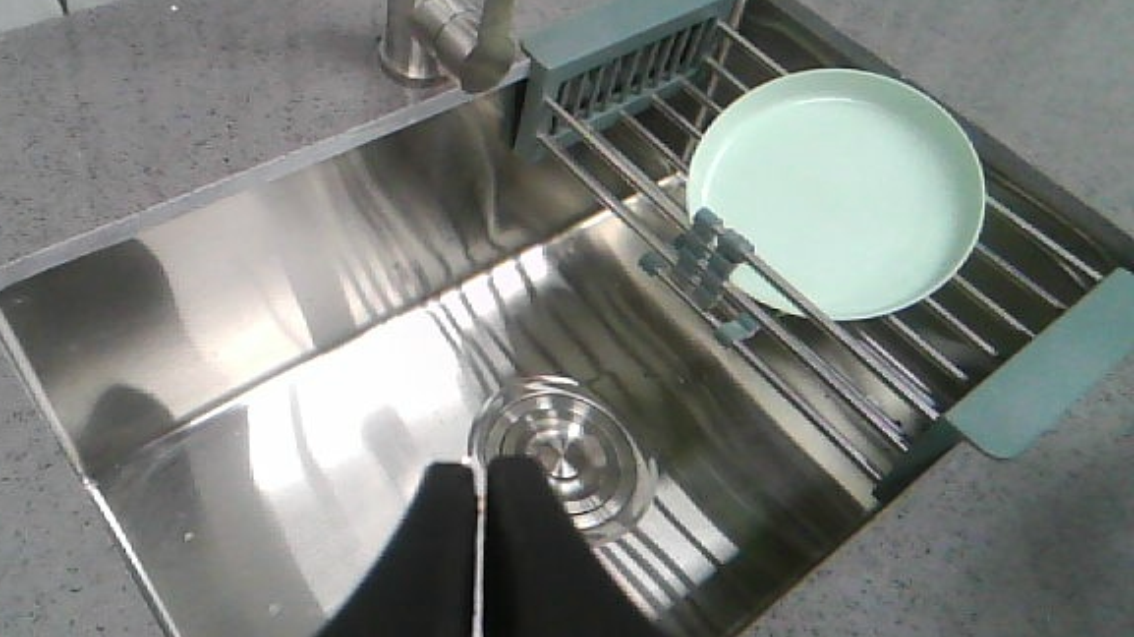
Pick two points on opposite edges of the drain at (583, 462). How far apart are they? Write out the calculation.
Physical span ≈ 13.8 cm
Edge pixels: (492, 396), (648, 510)
Span in pixels = √((648 − 492)² + (510 − 396)²) = 193 px
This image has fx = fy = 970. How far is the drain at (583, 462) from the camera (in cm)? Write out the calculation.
Distance from the camera = focal length × physical span ÷ span in pixels = 970 × 13.8 ÷ 193 = 69.4 cm
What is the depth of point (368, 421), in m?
0.694
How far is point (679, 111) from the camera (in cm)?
77.6
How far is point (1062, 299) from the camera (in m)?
0.637
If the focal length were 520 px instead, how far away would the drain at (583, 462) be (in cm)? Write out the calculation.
Distance from the camera = focal length × physical span ÷ span in pixels = 520 × 13.8 ÷ 193 = 37.2 cm
